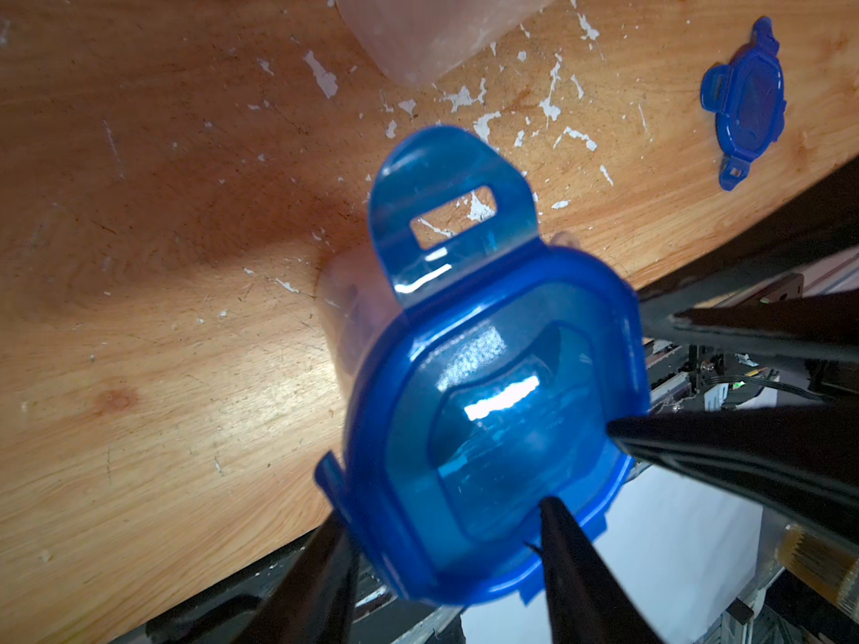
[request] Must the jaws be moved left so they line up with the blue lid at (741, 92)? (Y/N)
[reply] N
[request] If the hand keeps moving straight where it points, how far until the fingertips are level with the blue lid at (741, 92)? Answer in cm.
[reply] About 28.8 cm
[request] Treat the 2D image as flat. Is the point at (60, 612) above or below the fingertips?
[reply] Below
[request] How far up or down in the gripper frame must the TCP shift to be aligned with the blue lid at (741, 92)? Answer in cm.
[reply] Up: 10.5 cm
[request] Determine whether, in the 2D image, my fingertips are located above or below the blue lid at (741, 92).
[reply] Below
